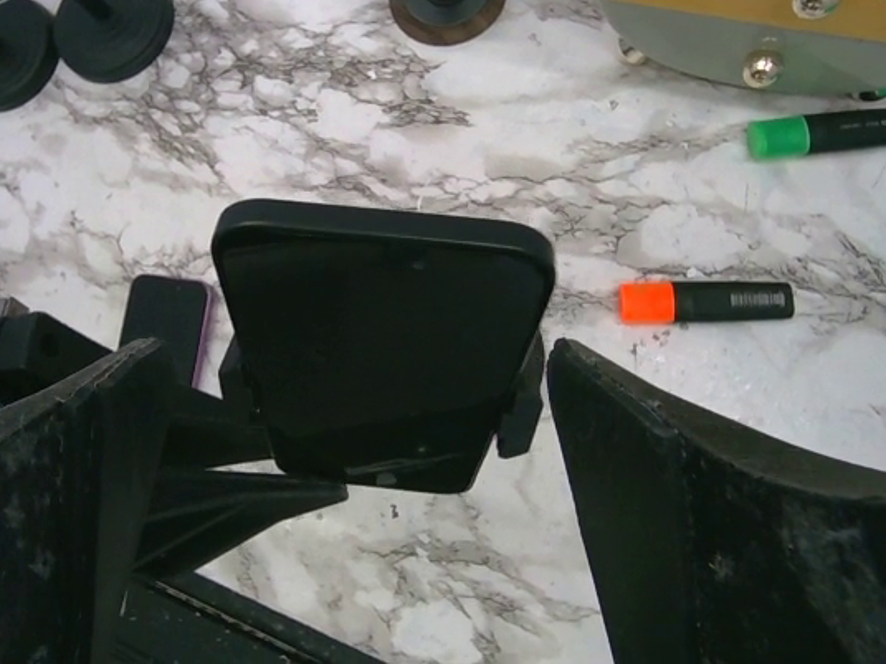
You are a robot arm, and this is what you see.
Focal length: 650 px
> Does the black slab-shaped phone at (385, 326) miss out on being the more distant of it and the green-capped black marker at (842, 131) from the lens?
Yes
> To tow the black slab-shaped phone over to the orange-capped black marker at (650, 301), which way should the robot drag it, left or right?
Right
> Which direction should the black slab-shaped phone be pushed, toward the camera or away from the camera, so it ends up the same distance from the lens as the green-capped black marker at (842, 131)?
Away from the camera
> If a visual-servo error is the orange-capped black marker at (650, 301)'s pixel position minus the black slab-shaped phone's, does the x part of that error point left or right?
Right
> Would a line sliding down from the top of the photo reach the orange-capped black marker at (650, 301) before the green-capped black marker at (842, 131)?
No
